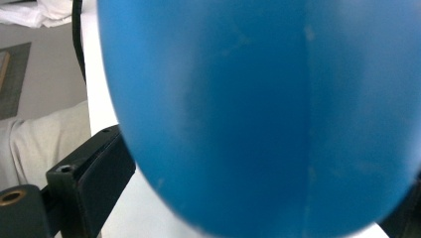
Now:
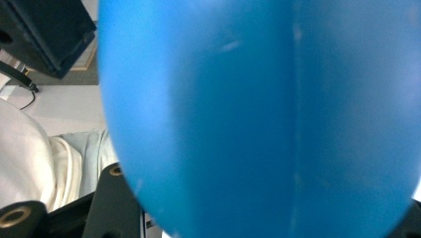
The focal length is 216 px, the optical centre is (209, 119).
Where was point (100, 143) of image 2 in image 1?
[12, 130]
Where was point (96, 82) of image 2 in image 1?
[13, 113]
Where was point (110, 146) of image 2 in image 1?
[27, 129]
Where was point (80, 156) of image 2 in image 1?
out of view
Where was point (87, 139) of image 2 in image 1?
out of view
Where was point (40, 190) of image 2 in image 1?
out of view
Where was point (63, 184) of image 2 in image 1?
out of view
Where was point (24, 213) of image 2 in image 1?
on the gripper
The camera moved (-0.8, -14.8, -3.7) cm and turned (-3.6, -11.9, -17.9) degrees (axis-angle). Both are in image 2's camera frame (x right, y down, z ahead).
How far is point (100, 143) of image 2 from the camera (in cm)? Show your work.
Match in image 1: (12, 130)
Lens distortion: small
Without the rotation = (12, 130) rotated by (3.6, 11.9, 17.9) degrees = (87, 70)
Disparity in y = 70 - 143 = -73 px
Pixels from centre = 70 - 119 = -49 px
Depth = (focal length * move down - pixels from centre * move ahead) / disparity = (216 * (-14.8) - (-49) * (-3.7)) / (-73) = (-3196.8 - 181.3) / (-73) = -3378.1 / (-73) = 46.3 cm
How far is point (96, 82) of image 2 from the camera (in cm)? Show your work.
Match in image 1: (13, 113)
Lens distortion: small
Without the rotation = (13, 113) rotated by (3.6, 11.9, 17.9) degrees = (92, 55)
Disparity in y = 55 - 82 = -27 px
Pixels from centre = 55 - 119 = -64 px
Depth = (focal length * move down - pixels from centre * move ahead) / disparity = (216 * (-14.8) - (-64) * (-3.7)) / (-27) = (-3196.8 - 236.8) / (-27) = -3433.6 / (-27) = 127.2 cm
